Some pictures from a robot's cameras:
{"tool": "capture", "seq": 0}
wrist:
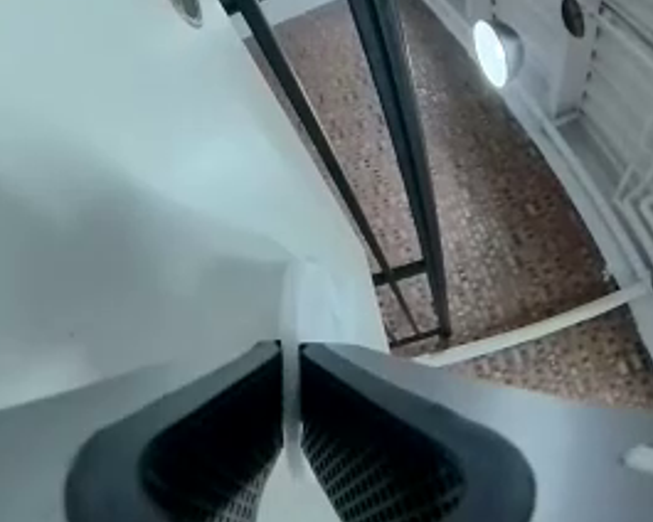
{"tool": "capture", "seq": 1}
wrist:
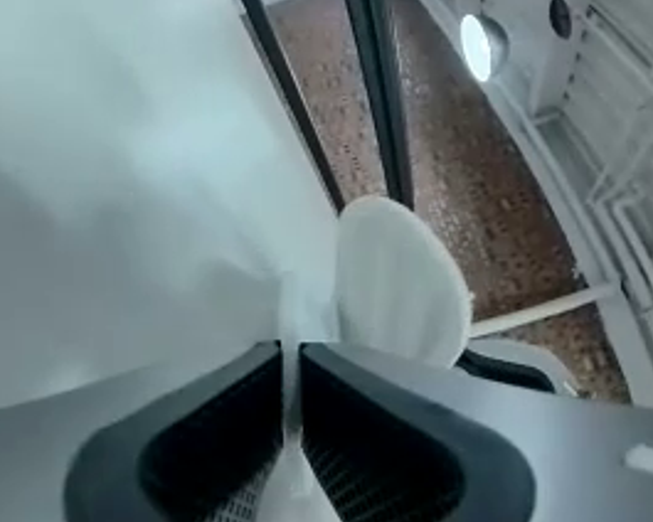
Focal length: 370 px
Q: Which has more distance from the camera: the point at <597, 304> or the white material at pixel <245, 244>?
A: The point at <597, 304> is further.
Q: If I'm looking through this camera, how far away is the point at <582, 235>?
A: It's roughly 290 cm from the lens.
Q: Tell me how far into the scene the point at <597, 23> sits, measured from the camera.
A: About 220 cm from the camera.
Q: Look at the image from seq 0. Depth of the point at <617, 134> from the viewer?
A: I'd estimate 278 cm.
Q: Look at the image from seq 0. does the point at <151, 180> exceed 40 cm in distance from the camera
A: no
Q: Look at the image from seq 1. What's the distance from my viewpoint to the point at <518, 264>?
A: 305 cm from the camera.
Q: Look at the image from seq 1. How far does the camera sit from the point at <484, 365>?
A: 27 cm.
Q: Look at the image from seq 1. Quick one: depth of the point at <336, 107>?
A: Roughly 417 cm.
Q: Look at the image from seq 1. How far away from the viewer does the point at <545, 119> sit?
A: Depth: 340 cm.
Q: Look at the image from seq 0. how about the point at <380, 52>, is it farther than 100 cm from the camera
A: no
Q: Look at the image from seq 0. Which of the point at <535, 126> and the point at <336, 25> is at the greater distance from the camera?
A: My answer is the point at <336, 25>.
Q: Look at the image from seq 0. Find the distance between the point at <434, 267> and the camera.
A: I'd estimate 162 cm.
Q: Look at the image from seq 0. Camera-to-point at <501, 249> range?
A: Its depth is about 314 cm.
